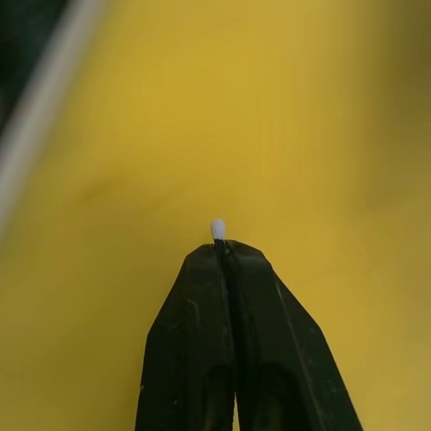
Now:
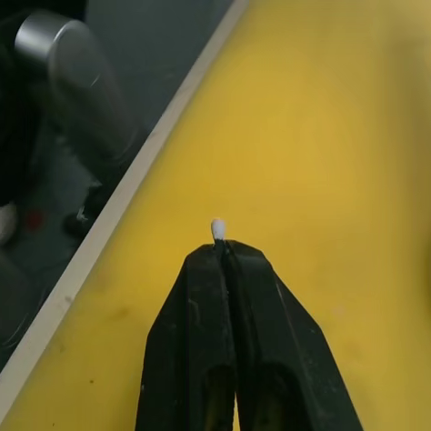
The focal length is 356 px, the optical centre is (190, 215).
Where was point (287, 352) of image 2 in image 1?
on the gripper
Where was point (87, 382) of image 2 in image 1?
[25, 310]
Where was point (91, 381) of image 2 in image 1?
[31, 308]
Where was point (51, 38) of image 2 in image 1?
out of view
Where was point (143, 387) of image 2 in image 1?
on the gripper
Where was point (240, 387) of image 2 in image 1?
on the gripper
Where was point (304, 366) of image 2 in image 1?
on the gripper
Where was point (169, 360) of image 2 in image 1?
on the gripper
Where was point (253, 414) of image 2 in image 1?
on the gripper
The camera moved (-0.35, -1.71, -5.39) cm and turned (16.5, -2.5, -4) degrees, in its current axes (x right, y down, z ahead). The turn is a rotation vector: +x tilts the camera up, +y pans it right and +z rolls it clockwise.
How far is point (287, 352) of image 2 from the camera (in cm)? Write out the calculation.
Same point in image 1: it moves with the camera, so can't triangulate
Estimated depth ≈ 6.0 cm
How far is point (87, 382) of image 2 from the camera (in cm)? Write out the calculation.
Same point in image 1: (25, 310)
Lens distortion: small
Without the rotation = (25, 310) rotated by (-16.5, 2.5, 4) degrees = (14, 416)
Parallax in x = 14 - 87 = -73 px
Pixels from centre = 14 - 190 = -176 px
Depth = (focal length × move right - pixels from centre × move ahead) / parallax = (356 × (-0.35) - (-176) × (-5.39)) / (-73) = (-124.6 - 948.64) / (-73) = -1073.24 / (-73) = 14.7 cm
